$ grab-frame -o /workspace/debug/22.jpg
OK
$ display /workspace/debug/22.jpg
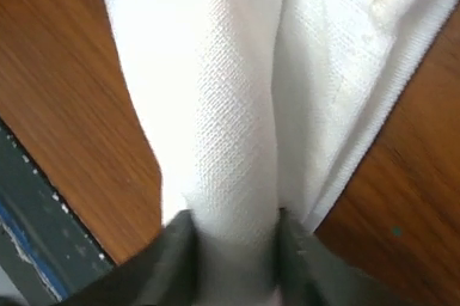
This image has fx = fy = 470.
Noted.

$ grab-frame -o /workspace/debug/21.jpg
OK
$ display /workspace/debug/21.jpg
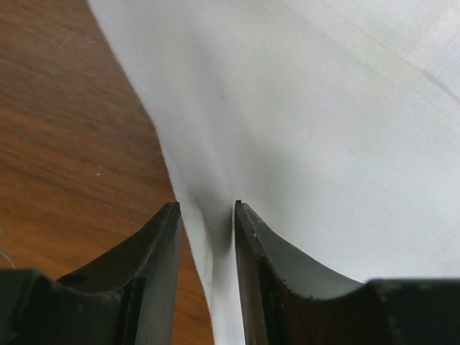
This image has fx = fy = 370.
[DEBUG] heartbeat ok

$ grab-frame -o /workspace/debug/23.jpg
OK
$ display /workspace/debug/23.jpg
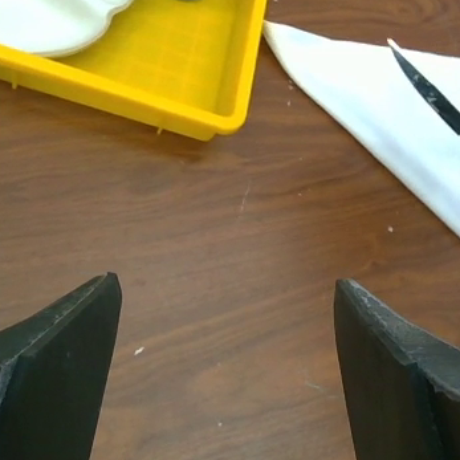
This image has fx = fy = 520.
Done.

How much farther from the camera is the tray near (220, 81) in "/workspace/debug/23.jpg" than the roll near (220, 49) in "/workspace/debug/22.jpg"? 392 mm
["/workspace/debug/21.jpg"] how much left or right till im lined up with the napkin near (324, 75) 46 mm right
